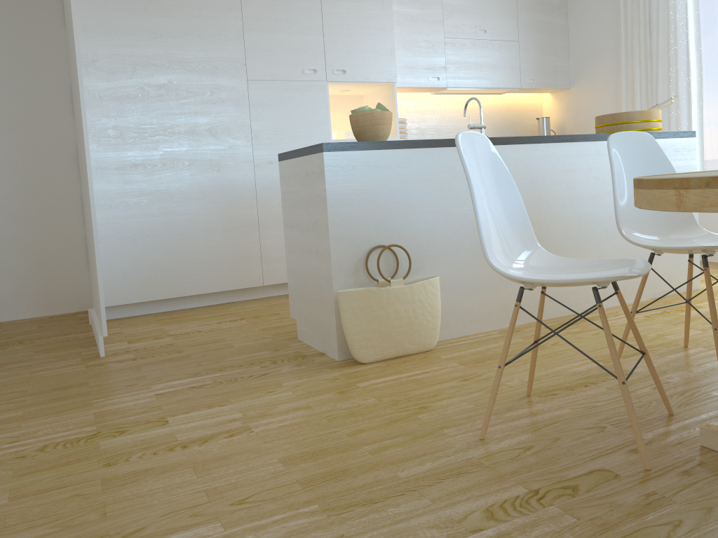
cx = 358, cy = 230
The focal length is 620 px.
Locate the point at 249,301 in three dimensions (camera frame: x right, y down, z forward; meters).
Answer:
(-0.77, 0.51, 4.38)

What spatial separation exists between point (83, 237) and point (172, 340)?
157 cm

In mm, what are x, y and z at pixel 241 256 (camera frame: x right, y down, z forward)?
(-822, 183, 4345)

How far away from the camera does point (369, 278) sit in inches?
109

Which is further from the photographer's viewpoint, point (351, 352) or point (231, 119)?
point (231, 119)

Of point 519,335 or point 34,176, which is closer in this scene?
point 519,335

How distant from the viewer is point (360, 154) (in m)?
2.73

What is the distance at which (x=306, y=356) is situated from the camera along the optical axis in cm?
283

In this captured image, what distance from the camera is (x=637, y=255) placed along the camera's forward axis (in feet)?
11.5

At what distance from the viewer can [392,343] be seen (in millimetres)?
2663

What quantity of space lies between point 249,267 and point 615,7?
150 inches

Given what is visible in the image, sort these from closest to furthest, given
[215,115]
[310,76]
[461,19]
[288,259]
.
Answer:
[288,259] → [215,115] → [310,76] → [461,19]

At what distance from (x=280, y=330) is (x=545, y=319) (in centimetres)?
140

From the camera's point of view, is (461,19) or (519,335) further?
(461,19)

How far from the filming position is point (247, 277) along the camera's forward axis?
437 centimetres

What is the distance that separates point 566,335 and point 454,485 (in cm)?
153

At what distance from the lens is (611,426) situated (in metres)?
1.82

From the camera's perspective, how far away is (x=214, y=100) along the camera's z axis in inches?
166

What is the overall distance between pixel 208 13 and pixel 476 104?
8.98ft

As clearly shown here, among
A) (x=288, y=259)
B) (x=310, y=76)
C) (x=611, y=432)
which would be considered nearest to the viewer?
(x=611, y=432)

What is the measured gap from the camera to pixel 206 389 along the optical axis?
2.44 meters

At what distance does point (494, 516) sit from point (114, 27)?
12.1 ft

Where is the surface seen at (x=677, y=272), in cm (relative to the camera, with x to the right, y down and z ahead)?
(188, 25, 365)
